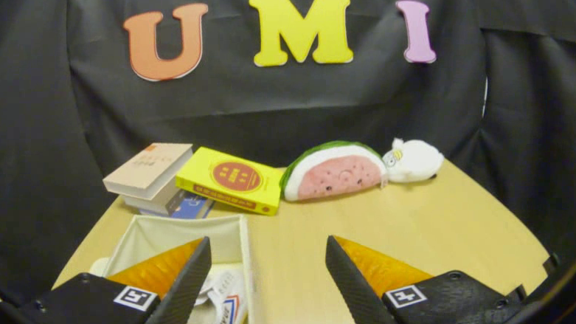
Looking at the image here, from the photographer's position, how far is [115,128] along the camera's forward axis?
2.466 ft

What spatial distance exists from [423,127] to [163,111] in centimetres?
104.5

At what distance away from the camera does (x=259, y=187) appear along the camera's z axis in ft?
1.974

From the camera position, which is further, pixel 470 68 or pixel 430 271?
pixel 470 68

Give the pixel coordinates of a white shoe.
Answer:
(223, 317)

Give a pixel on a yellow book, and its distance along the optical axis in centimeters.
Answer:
(234, 178), 60.2 centimeters

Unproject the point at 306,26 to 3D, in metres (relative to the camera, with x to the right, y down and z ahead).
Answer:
(0.069, -0.510, 0.669)

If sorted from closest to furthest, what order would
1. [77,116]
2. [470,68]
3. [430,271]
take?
[430,271], [77,116], [470,68]

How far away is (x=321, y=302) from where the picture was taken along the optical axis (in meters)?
0.339

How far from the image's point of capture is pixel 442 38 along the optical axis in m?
0.699

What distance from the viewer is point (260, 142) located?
2.776 ft

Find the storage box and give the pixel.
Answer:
(240, 238)

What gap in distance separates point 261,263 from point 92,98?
2.976ft

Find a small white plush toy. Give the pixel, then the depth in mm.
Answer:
(414, 159), 611 mm

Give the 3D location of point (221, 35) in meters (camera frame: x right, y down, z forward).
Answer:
(-0.216, -0.473, 0.657)

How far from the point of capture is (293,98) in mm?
787

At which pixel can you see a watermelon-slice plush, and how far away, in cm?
[333, 173], 59.2 cm

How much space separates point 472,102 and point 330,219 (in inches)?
37.53

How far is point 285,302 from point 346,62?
2.653 feet

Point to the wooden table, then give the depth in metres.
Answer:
[422, 221], 0.502 metres

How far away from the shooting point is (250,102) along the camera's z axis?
0.778 metres

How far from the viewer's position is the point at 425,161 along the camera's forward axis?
597mm
